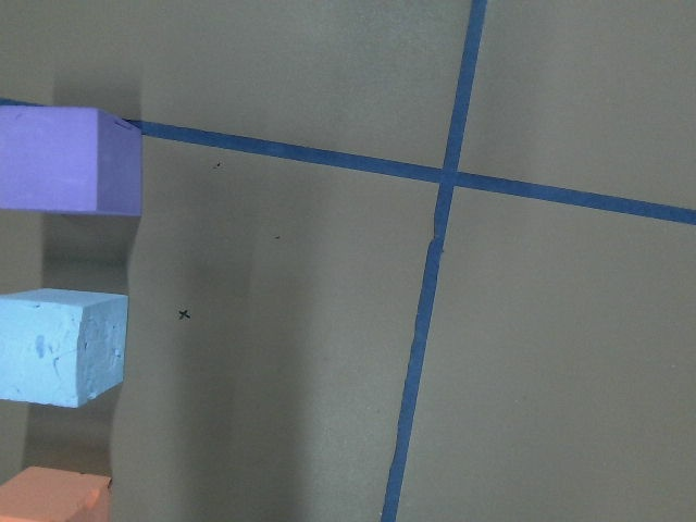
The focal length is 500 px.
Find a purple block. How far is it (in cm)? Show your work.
Pixel: (64, 160)
Opposite edges: (68, 212), (72, 107)
Apparent size = √((72 - 68)² + (212 - 107)²) = 105 px
Actual size ≈ 6.1 cm
Depth = focal length · actual size / apparent size = 500 · 6.1 / 105 = 29.0 cm
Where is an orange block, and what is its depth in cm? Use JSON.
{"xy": [53, 494], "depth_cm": 33.0}
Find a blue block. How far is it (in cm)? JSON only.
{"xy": [60, 346], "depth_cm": 29.6}
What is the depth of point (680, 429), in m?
0.351
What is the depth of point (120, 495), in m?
0.358
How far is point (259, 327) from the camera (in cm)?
35.2
